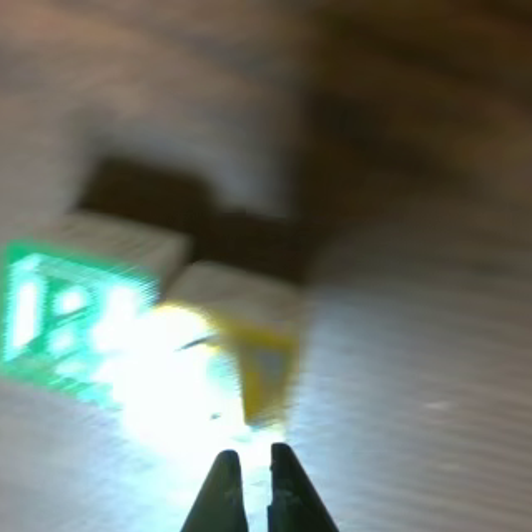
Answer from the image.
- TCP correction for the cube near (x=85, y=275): 29mm to the left, then 33mm up
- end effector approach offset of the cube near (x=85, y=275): 21mm
